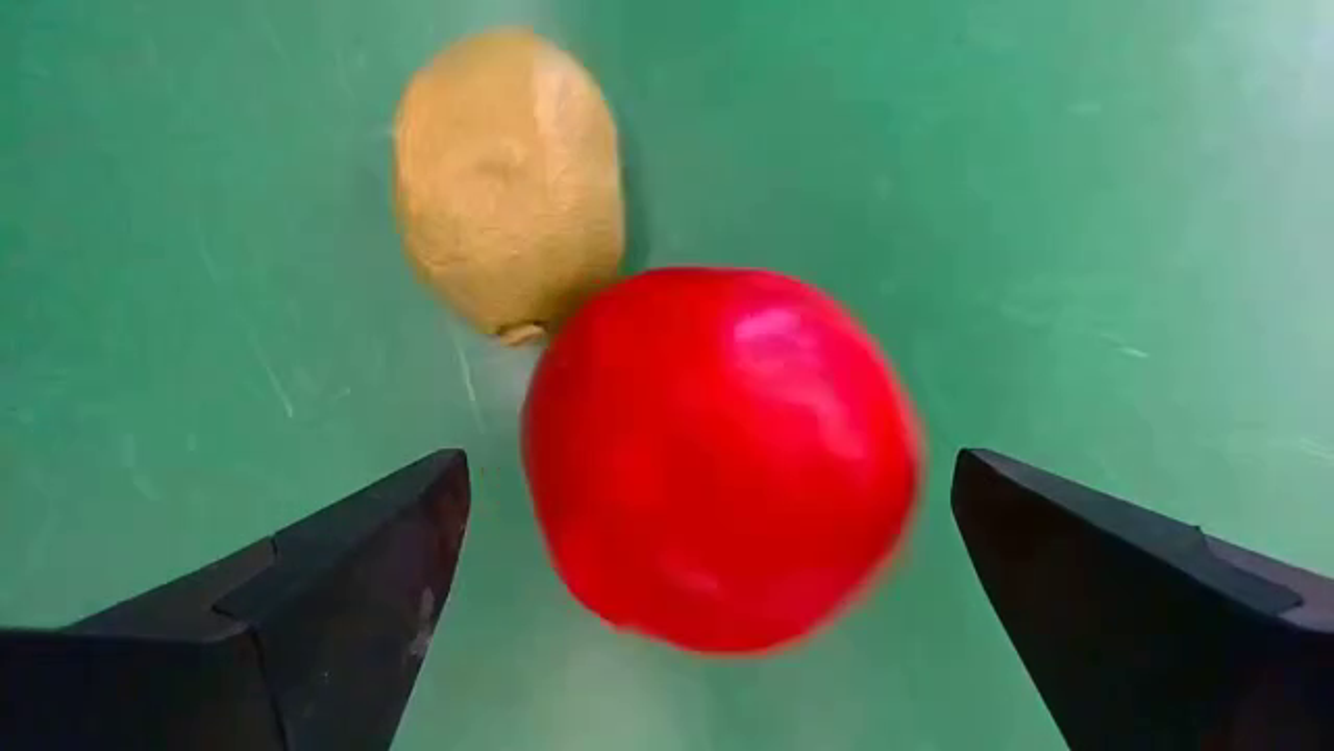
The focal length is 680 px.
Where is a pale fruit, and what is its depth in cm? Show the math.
Position in the image: (511, 182)
Edges: (392, 198), (620, 175)
Apparent size = sqrt((620 - 392)**2 + (198 - 175)**2) = 229 px
Physical size ~ 4.2 cm
Distance = focal length * physical size / apparent size = 680 * 4.2 / 229 = 12.5 cm
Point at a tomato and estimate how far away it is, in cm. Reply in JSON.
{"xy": [718, 459], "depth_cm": 10.1}
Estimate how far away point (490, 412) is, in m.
0.162
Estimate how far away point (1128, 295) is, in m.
0.163
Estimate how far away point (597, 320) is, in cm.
11.1
